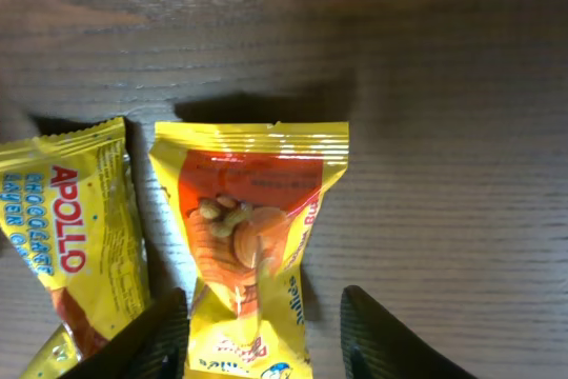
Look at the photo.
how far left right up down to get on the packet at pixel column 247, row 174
Left by 0.4 cm, up by 3.0 cm.
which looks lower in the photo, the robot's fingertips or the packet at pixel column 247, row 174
The robot's fingertips.
